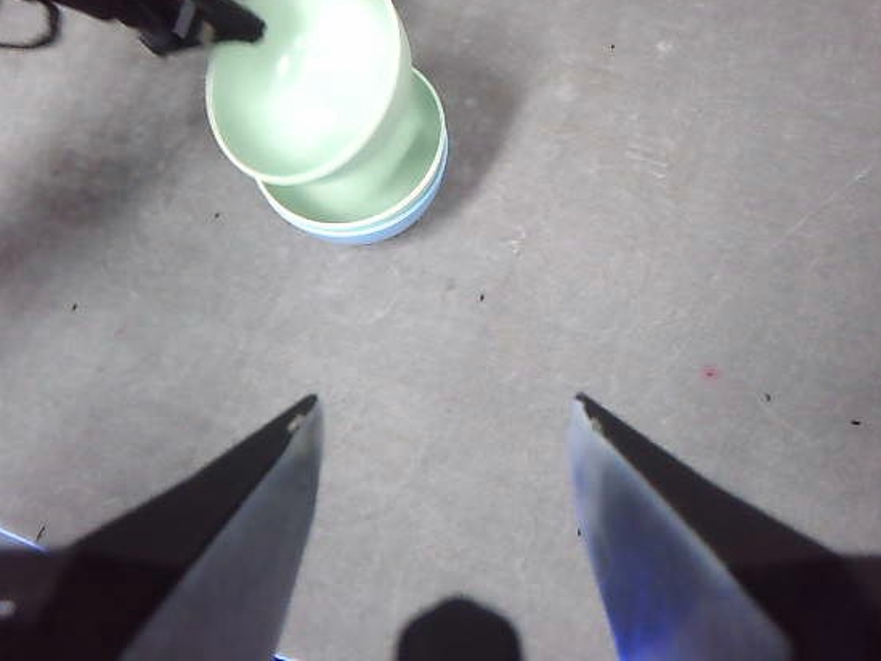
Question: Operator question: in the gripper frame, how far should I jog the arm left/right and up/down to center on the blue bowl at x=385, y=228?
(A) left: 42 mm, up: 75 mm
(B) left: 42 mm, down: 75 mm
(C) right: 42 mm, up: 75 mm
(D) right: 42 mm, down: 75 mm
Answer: (B) left: 42 mm, down: 75 mm

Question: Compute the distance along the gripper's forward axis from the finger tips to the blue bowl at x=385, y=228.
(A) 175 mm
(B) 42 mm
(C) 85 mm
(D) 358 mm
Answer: (D) 358 mm

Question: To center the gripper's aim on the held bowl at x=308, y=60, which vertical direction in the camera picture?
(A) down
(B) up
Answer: (B) up

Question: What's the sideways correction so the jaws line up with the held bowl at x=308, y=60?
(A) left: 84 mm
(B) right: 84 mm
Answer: (A) left: 84 mm

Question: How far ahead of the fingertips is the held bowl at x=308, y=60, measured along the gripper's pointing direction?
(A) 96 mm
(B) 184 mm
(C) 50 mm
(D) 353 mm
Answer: (D) 353 mm

